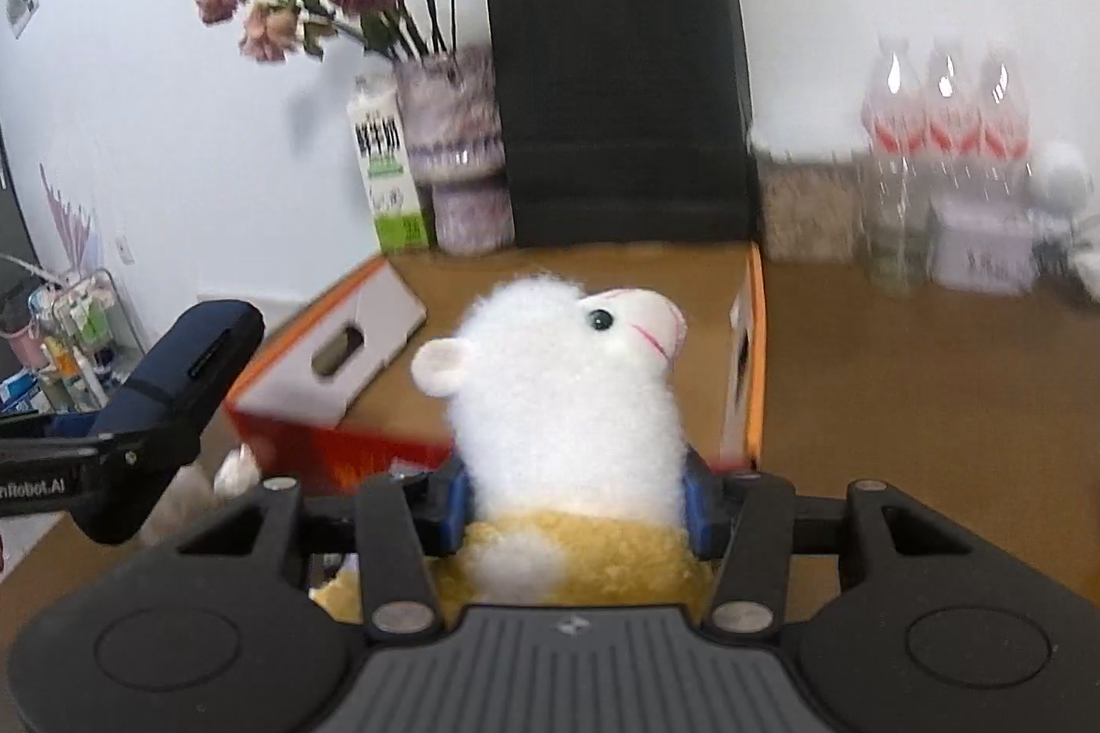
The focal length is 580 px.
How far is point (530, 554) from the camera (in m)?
0.09
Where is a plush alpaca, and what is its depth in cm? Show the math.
Location: (555, 380)
Edge pixels: (463, 459), (683, 437)
Apparent size = √((683 − 463)² + (459 − 437)²) = 221 px
Physical size ≈ 4.5 cm
Distance = focal length × physical size ÷ apparent size = 580 × 4.5 ÷ 221 = 11.8 cm
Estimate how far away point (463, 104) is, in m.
0.59
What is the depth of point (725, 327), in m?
0.46
